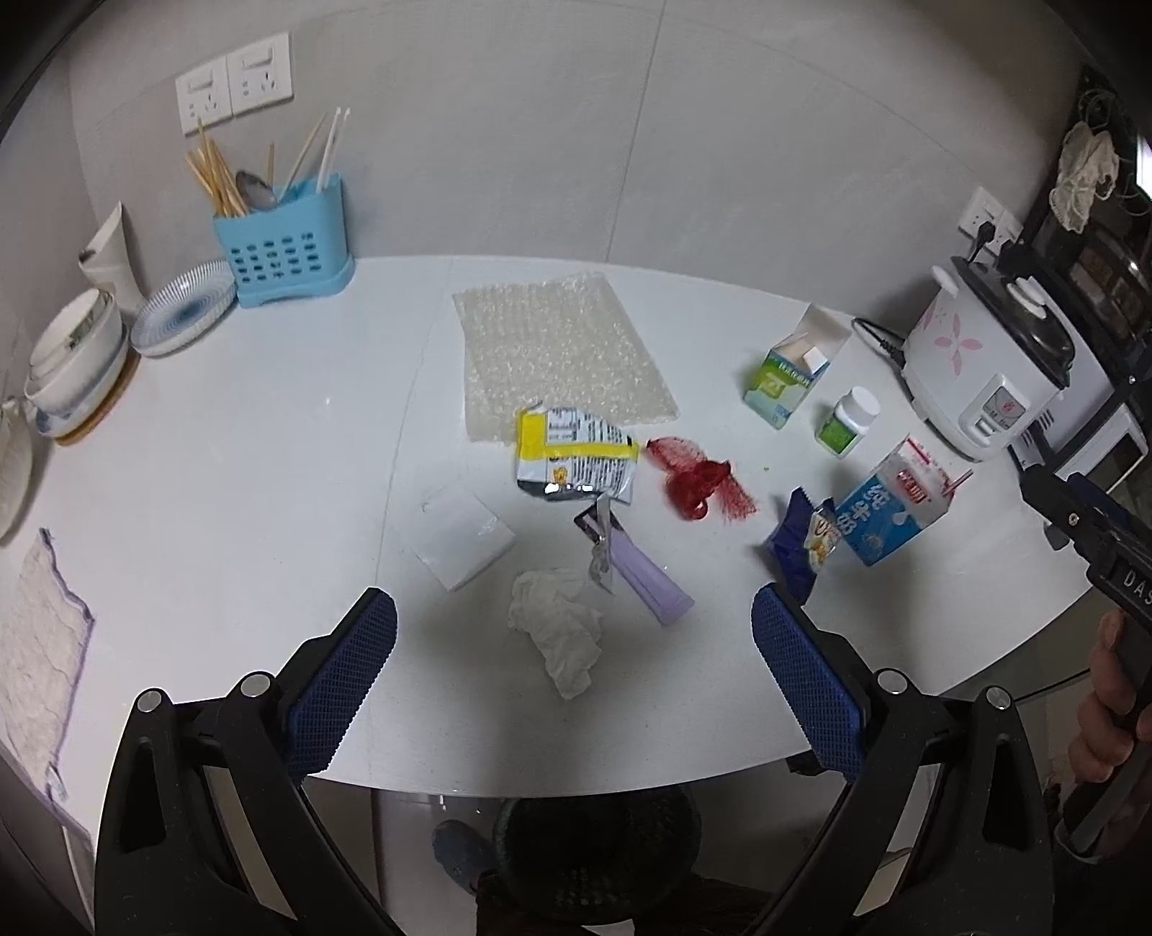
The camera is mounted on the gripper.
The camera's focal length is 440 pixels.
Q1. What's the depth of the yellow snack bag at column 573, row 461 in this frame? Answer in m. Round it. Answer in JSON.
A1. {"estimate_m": 0.32}

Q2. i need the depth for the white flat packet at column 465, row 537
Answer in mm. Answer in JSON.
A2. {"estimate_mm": 303}

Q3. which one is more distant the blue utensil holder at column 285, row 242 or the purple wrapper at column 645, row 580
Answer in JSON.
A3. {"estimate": "blue utensil holder"}

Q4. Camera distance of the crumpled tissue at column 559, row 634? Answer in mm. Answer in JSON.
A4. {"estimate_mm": 275}

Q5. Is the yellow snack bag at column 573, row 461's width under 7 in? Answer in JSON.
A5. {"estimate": true}

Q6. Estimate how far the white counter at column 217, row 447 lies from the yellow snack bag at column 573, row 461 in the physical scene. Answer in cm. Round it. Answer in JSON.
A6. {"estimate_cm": 33}

